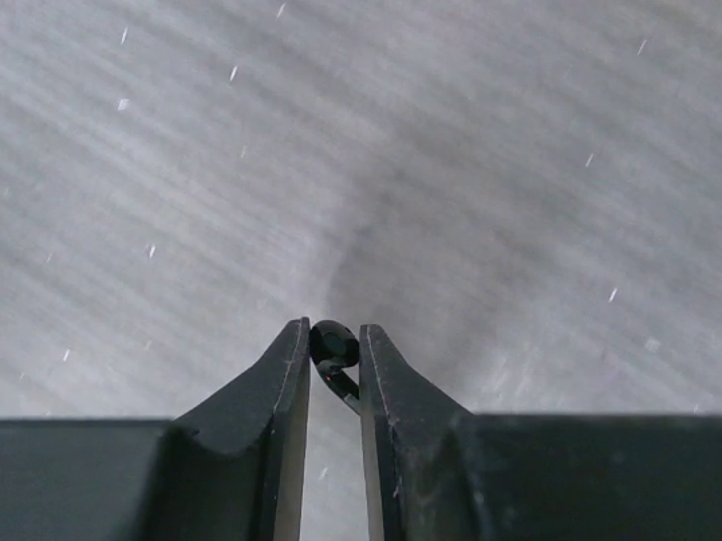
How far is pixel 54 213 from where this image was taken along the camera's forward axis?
0.625ft

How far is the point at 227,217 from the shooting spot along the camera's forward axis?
0.612ft

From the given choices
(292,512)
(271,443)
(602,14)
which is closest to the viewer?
(271,443)

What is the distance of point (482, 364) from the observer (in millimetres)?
184

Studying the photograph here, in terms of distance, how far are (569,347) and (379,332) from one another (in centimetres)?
8.2

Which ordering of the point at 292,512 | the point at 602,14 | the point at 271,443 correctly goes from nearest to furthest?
the point at 271,443, the point at 292,512, the point at 602,14

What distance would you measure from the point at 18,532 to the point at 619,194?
0.612ft

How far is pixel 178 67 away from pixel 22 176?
0.072 m

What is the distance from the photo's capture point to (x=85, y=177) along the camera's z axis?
18.9 centimetres

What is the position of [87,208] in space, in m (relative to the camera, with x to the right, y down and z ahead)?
(-0.101, -0.023, 0.190)

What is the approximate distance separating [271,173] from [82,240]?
0.076 meters

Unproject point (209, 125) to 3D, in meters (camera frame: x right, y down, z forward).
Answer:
(-0.054, -0.052, 0.185)

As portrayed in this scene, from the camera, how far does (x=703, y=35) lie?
0.172 metres

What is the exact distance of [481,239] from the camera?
181 mm

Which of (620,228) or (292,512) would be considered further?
(620,228)

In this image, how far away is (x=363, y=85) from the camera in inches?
7.09

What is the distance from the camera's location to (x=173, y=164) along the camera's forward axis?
0.186 m

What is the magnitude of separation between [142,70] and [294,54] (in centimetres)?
5.5

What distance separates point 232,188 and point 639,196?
13.9 centimetres

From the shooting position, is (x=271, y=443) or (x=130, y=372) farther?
(x=130, y=372)

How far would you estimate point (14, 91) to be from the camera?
18.8cm

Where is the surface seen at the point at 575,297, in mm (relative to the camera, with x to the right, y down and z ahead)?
(73, 9, 181)
